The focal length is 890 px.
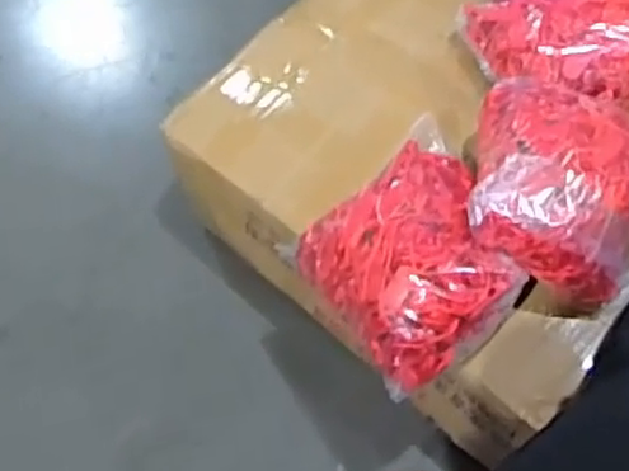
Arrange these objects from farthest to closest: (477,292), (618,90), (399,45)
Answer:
(399,45) → (618,90) → (477,292)

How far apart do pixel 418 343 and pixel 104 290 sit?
0.575 meters

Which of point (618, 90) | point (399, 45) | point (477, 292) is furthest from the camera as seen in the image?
point (399, 45)

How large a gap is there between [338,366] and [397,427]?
10.5 centimetres

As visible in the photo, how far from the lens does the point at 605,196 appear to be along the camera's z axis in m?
0.780

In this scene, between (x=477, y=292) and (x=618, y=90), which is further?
(x=618, y=90)

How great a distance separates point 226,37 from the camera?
1462 millimetres

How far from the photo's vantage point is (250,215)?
40.72 inches

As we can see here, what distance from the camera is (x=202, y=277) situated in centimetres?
121.5

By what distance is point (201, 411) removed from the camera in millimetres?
1164

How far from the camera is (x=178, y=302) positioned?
3.969 feet

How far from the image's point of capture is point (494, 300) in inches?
31.76

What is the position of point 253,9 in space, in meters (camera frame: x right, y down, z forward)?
(-0.099, -0.377, 1.482)

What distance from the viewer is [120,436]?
1176 mm

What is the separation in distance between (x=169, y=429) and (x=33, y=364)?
8.34 inches

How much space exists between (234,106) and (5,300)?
0.457m

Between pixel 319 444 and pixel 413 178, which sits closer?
pixel 413 178

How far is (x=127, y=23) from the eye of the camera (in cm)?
151.2

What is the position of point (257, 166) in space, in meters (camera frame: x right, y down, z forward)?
(-0.063, -0.079, 1.021)

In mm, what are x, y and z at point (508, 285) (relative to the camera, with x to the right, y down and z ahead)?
(180, 45, 808)

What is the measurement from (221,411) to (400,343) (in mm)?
412

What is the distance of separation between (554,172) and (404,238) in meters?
0.149

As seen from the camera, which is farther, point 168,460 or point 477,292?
point 168,460
